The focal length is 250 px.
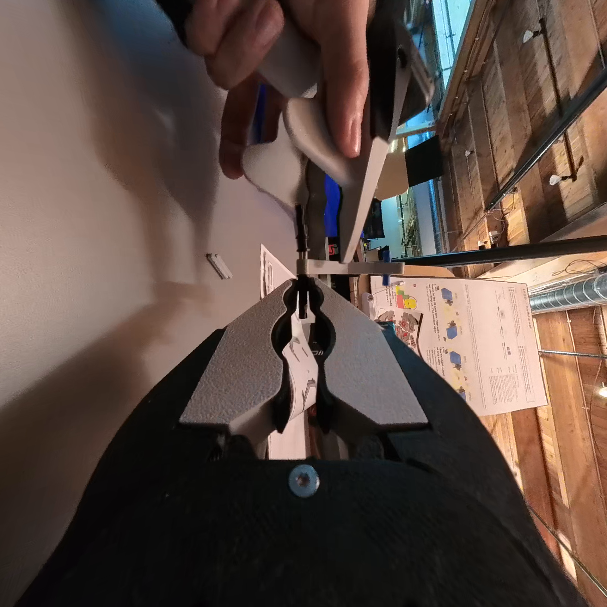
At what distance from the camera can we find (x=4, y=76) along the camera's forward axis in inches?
3.22

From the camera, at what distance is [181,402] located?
68mm

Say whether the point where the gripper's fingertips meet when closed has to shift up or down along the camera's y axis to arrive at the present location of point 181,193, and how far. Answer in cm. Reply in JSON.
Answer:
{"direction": "up", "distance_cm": 5.4}

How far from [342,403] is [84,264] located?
0.110 m

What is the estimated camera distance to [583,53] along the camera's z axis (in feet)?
9.256

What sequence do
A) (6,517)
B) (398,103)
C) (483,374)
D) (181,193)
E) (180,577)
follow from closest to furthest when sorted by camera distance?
(180,577) → (6,517) → (398,103) → (181,193) → (483,374)

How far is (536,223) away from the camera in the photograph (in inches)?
151.60

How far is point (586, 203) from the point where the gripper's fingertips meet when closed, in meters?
4.707

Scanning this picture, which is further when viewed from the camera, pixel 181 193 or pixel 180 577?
pixel 181 193

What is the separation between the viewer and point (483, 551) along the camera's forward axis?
4.1cm

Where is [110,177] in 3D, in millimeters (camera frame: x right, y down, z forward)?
(-86, -56, 113)

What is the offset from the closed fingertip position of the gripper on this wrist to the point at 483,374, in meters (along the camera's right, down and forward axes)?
(0.373, 0.161, 0.376)

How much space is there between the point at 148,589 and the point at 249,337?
61 mm

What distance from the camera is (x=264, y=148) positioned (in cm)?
15.0

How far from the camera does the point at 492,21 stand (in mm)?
4265

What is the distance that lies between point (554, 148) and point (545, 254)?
4290 millimetres

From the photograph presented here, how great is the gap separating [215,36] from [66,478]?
188 mm

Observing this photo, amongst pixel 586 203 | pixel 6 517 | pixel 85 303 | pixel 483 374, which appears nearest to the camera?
pixel 6 517

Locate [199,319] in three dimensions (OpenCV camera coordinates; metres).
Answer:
(-0.067, 0.010, 0.164)

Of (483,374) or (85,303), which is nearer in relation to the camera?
(85,303)

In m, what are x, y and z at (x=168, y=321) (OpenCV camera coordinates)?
(-0.073, 0.010, 0.139)

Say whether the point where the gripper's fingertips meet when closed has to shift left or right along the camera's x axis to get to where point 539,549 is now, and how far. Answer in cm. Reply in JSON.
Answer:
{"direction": "right", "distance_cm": 4.1}

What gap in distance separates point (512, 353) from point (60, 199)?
74.4 cm

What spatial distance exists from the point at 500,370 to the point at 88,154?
70.3 centimetres

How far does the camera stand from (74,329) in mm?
95

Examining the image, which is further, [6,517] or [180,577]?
[6,517]

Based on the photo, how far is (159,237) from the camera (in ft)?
0.452
